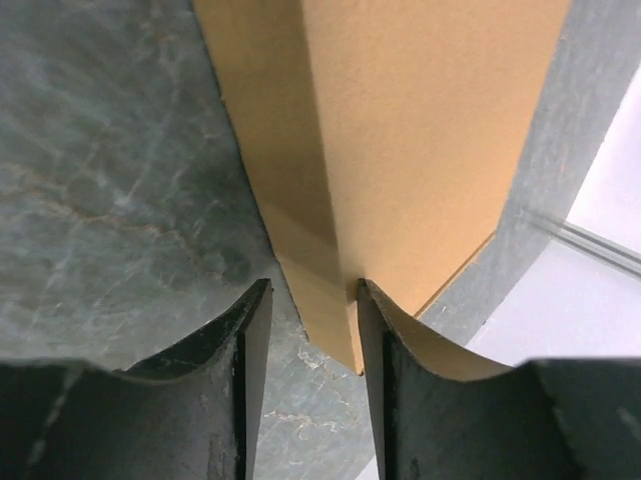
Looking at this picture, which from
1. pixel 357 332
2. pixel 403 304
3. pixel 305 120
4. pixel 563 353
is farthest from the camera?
pixel 563 353

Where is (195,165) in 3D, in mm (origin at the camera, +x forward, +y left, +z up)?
(109, 34, 21)

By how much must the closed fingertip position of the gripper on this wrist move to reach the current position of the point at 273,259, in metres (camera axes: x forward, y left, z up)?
(0.006, 0.016, 0.011)

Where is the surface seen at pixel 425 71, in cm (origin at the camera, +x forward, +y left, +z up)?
(10.5, -2.9, 4.6)

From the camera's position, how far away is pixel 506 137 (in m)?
0.175

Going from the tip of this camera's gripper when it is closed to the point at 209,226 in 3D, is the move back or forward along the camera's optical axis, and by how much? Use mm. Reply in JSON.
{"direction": "back", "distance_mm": 25}

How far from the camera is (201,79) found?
98 mm

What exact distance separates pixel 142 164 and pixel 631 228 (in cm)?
76.3

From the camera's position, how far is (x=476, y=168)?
167 millimetres

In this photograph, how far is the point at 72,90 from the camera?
0.080 m

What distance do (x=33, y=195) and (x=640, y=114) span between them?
0.670 meters

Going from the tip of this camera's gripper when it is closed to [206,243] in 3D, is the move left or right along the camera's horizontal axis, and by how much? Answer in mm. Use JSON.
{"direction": "left", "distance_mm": 34}

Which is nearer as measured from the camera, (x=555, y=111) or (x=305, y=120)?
(x=305, y=120)

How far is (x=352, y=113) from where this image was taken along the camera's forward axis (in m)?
0.093

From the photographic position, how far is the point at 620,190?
1.966 feet

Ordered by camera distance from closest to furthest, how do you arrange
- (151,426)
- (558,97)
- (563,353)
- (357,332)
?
(151,426) → (357,332) → (558,97) → (563,353)

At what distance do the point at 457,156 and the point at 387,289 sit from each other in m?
0.060

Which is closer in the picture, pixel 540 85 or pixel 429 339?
pixel 429 339

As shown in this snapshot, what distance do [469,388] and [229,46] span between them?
0.084 m

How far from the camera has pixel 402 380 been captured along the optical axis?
0.075 meters

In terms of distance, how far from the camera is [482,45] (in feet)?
0.389

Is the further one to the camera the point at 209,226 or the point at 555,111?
the point at 555,111

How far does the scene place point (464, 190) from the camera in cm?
17.1

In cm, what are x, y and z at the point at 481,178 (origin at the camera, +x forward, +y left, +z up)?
(17.9, -7.5, 2.9)

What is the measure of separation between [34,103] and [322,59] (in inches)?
2.27

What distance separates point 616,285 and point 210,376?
2.508 feet

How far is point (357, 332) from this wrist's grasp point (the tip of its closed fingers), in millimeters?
32
